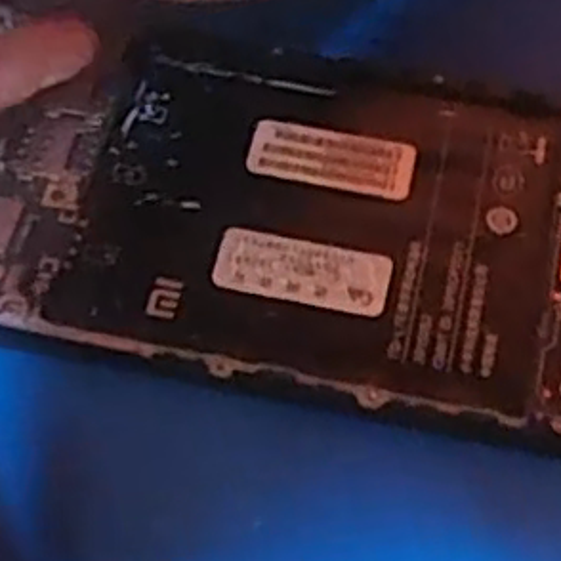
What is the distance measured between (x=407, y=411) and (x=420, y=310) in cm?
2.0

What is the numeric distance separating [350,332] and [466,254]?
27mm

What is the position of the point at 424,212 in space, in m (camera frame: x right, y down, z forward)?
(0.026, -0.012, 0.201)

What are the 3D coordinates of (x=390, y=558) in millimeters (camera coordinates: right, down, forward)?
(17, 44, 172)

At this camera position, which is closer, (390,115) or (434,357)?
(434,357)

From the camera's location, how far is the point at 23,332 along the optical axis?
18.6 cm

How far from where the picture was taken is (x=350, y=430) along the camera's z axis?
0.594 feet

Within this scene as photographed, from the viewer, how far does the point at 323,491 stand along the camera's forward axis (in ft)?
0.58

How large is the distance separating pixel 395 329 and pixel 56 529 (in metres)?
0.07

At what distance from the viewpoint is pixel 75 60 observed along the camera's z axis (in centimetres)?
19.7

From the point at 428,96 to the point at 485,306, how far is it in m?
0.05

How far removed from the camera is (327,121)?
0.21 metres

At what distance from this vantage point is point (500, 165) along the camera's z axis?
20.7 cm

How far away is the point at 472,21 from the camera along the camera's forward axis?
0.756 ft

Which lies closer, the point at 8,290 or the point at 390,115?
the point at 8,290

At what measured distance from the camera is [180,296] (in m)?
0.19

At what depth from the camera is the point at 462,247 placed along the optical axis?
198 millimetres

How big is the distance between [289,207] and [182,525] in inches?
2.45

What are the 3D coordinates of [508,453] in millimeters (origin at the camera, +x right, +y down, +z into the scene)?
(38, 28, 179)

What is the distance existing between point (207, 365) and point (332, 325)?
0.075ft
